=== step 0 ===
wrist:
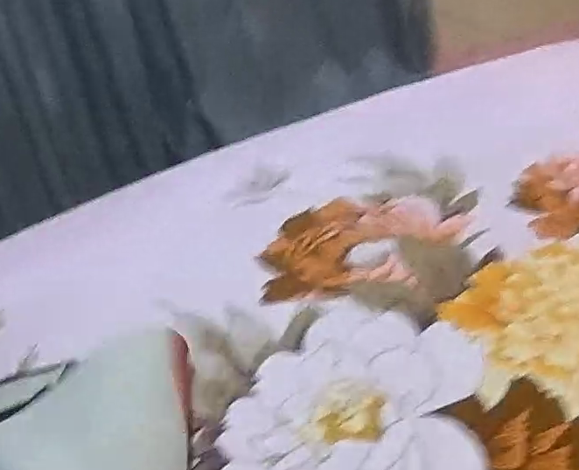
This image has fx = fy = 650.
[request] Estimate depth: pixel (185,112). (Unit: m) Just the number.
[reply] 1.56
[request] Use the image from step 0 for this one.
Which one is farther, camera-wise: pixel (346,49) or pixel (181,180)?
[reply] pixel (346,49)
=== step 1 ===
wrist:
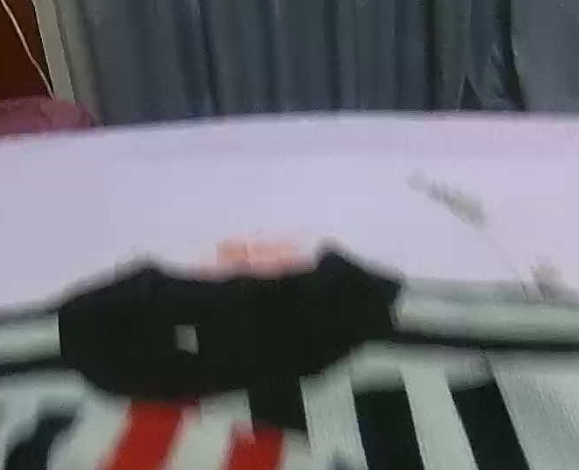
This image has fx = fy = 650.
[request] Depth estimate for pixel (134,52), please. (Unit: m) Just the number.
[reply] 1.52
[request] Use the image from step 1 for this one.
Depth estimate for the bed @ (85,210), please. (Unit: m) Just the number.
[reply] 0.41
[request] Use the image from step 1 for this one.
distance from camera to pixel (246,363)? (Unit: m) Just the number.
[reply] 0.27
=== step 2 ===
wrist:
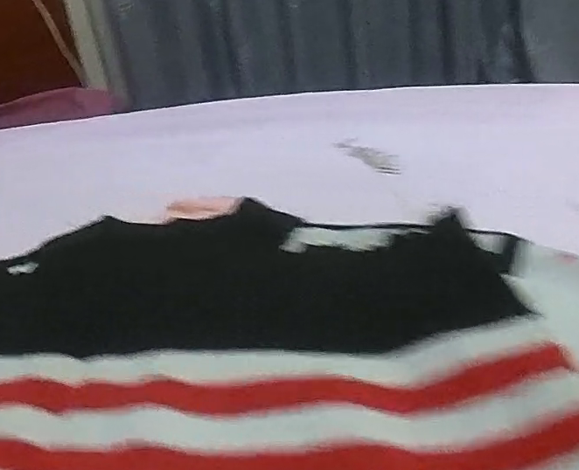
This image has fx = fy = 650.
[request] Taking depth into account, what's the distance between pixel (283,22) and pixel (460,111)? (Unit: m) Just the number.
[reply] 1.13
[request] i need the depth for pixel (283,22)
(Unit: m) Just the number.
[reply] 1.55
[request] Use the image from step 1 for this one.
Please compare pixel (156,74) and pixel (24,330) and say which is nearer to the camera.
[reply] pixel (24,330)
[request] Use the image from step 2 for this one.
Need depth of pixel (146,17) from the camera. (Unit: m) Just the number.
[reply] 1.59
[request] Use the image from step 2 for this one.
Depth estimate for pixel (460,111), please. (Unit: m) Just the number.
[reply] 0.51
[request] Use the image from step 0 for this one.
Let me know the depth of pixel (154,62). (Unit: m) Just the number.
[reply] 1.49
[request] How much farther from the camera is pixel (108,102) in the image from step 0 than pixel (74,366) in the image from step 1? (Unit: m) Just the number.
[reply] 1.25
